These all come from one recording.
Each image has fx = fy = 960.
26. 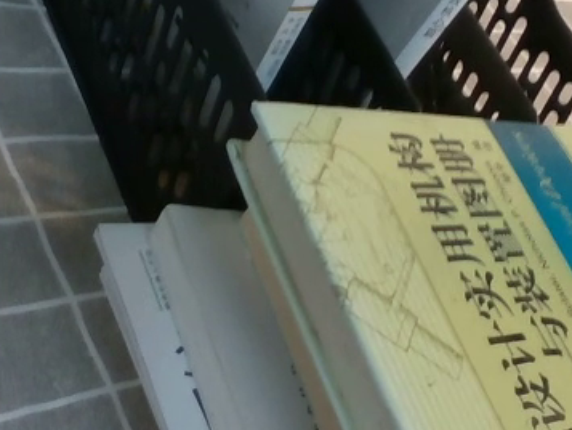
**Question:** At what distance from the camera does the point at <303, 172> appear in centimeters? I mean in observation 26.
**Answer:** Around 32.9 cm

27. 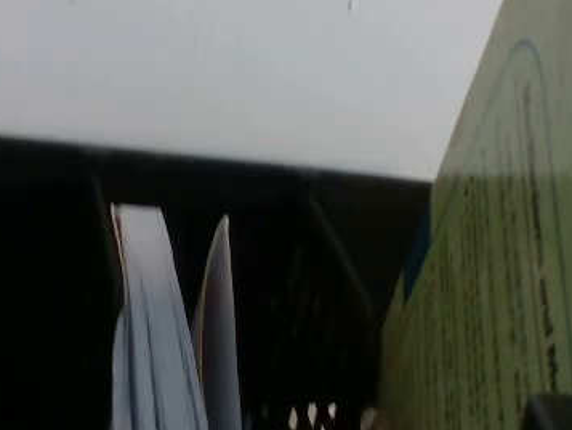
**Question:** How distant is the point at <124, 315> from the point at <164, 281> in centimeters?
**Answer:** Around 2.2 cm

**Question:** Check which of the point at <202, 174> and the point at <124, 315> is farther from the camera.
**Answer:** The point at <202, 174>

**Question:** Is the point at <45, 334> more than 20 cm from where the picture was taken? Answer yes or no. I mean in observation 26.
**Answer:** Yes

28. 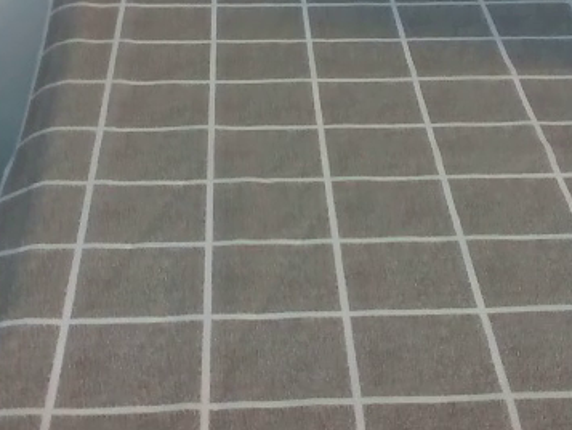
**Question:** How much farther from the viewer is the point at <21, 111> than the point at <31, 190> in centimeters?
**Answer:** Around 22.1 cm

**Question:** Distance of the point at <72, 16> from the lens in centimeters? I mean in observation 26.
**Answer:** Around 48.1 cm

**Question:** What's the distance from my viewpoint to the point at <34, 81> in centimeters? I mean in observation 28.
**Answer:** Around 45.8 cm

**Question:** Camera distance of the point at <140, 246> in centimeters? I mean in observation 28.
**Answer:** Around 36.8 cm

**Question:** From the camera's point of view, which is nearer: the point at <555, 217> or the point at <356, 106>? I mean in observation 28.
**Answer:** The point at <555, 217>

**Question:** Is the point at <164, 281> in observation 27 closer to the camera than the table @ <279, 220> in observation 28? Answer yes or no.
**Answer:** Yes

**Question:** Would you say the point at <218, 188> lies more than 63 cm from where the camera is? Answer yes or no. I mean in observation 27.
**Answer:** No

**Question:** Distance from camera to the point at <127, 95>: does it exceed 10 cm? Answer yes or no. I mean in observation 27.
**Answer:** Yes

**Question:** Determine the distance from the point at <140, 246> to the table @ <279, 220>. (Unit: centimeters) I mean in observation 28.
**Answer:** Around 5.5 cm

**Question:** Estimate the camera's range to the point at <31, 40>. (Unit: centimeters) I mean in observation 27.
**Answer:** Around 33.5 cm

